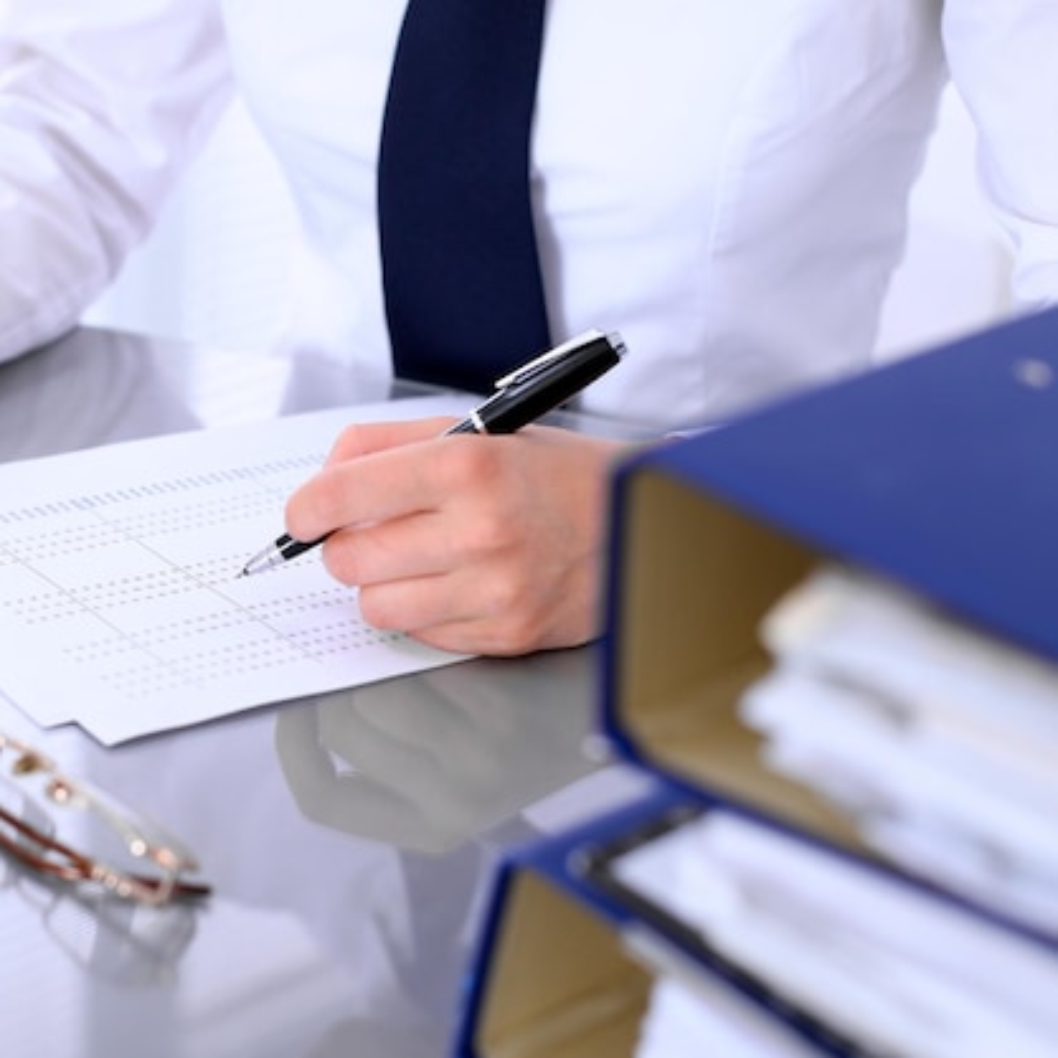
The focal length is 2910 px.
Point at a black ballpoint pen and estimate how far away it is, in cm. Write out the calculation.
Pixel: (501, 412)
Opposite edges: (242, 574), (617, 336)
Span in pixels = sqrt((617 - 242)^2 + (574 - 336)^2) = 444 px
True span: about 15.4 cm
Depth = focal length * true span / span in pixels = 2910 * 15.4 / 444 = 100.9 cm
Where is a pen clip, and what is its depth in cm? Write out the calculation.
Pixel: (549, 359)
Opposite edges: (496, 386), (600, 331)
Span in pixels = sqrt((600 - 496)^2 + (386 - 331)^2) = 118 px
True span: about 4.1 cm
Depth = focal length * true span / span in pixels = 2910 * 4.1 / 118 = 101.1 cm
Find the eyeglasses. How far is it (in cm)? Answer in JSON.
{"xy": [49, 810], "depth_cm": 85.4}
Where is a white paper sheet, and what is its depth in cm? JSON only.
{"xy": [138, 577], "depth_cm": 100.6}
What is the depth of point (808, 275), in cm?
123.8
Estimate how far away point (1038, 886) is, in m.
0.587
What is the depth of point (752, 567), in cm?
63.7
